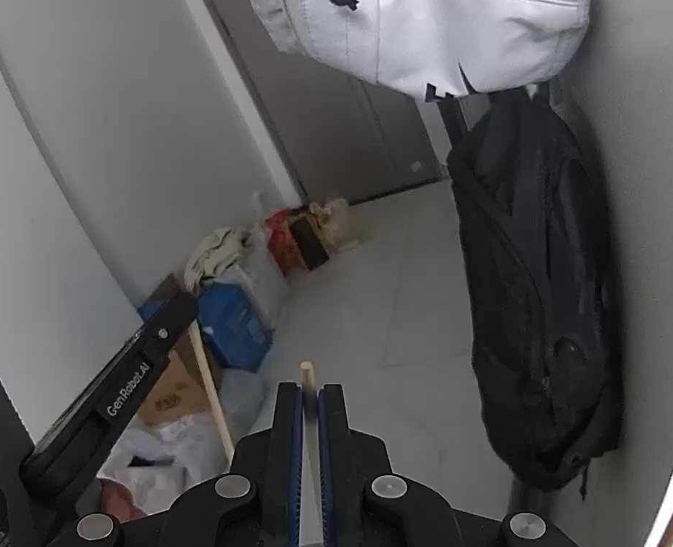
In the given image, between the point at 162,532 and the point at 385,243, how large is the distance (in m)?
1.950

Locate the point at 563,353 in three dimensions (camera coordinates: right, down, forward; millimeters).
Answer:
(203, 70, 358)

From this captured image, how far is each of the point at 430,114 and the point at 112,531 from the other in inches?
95.44

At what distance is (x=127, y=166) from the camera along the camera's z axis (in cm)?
151.0

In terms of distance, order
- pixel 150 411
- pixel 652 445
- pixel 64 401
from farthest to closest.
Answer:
pixel 150 411, pixel 64 401, pixel 652 445

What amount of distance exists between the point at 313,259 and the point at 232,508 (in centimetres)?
196.9

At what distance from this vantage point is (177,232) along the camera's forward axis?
171.4 centimetres

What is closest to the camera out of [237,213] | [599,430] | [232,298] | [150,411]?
[599,430]

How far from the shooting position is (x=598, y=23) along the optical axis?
0.203 meters

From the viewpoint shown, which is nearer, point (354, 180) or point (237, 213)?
point (237, 213)

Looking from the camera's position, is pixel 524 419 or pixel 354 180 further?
pixel 354 180

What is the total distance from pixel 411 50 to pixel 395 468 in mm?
915

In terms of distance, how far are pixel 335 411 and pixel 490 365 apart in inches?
13.19

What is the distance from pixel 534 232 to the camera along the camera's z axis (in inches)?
12.92

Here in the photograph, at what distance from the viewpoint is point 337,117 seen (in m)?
2.373

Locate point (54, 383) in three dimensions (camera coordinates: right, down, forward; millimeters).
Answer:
(-782, 306, 1039)

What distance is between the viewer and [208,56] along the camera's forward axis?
7.125 feet

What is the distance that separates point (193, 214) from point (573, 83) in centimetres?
172.2

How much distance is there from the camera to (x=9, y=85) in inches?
41.07

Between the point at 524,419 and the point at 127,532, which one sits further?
the point at 524,419

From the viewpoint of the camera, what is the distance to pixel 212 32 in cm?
216.6

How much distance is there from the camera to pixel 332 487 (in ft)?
0.264

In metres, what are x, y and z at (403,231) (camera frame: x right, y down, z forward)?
(0.306, -0.192, 2.026)
